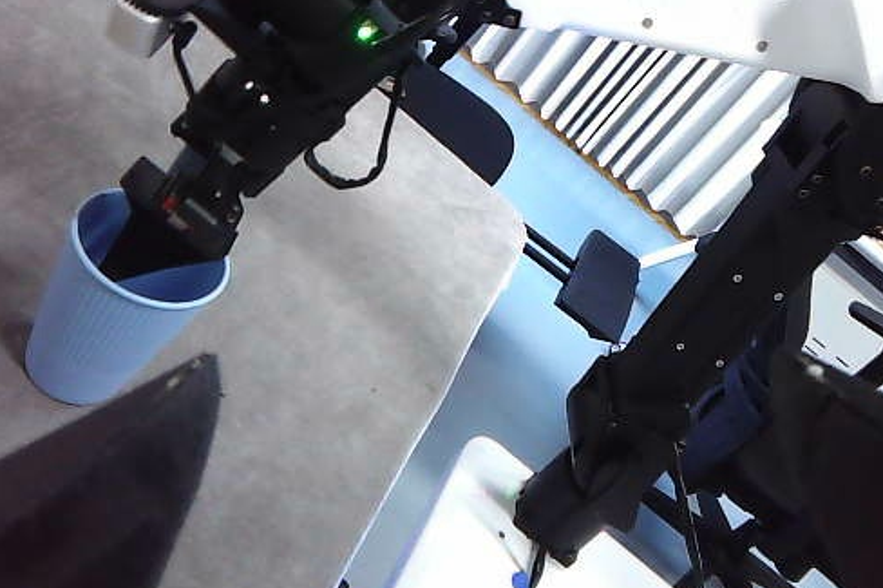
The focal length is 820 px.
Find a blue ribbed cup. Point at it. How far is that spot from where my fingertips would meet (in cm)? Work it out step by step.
Where the fingertips would meet: at (496, 377), depth ≈ 13.3 cm
Blue ribbed cup: at (98, 328), depth ≈ 41.8 cm
Ahead = object depth - fingertip depth = 41.8 - 13.3 = 28.5 cm
Right of the fingertips ≈ -20.1 cm
Down from the fingertips ≈ 3.3 cm
Total distance = sqrt(ahead^2 + right^2 + down^2) = sqrt(28.5^2 + (-20.1)^2 + 3.3^2) = 35.0 cm
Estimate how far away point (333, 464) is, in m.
0.549
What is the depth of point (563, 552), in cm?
59.6
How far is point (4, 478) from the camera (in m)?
0.090
